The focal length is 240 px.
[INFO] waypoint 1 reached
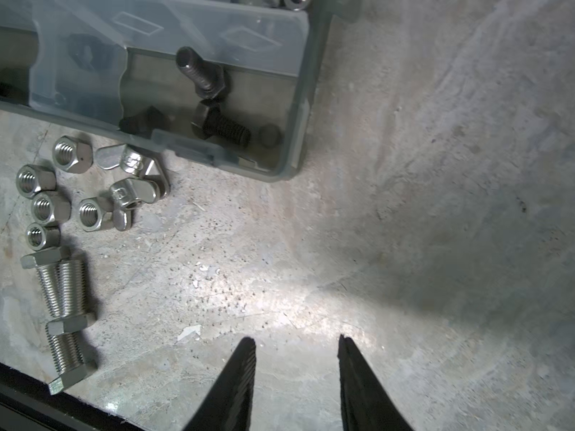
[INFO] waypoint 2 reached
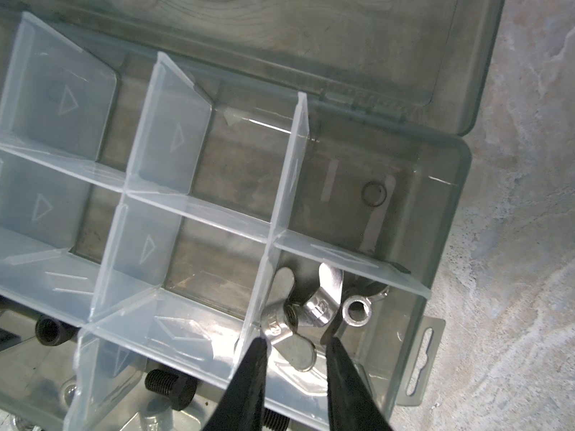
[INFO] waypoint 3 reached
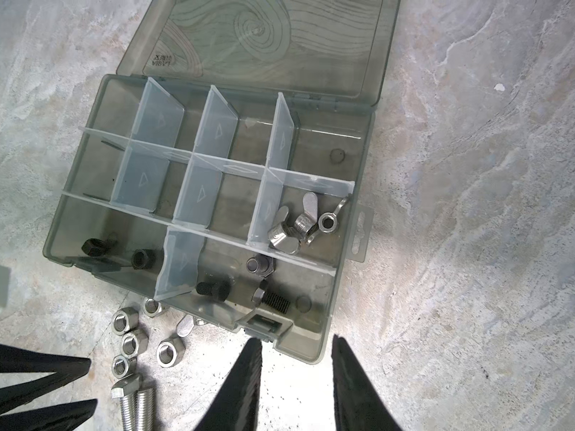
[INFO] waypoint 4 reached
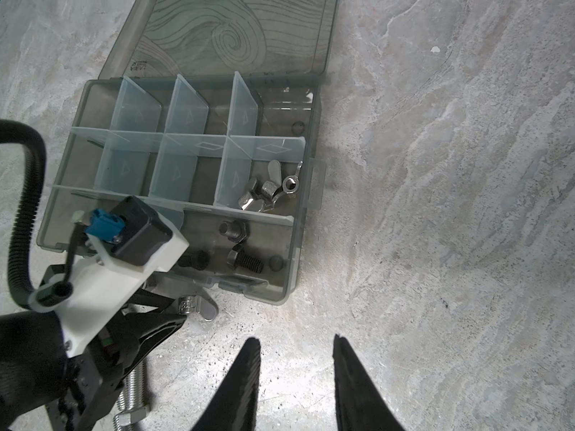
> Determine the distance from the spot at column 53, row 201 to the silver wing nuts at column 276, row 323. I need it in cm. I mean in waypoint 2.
roughly 15.7 cm
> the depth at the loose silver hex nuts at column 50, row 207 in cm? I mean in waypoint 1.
20.4 cm or so.
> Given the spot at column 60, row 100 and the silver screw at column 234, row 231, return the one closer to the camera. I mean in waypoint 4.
That would be the silver screw at column 234, row 231.
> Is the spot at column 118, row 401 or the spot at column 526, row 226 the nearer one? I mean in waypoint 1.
The spot at column 526, row 226 is nearer the lens.
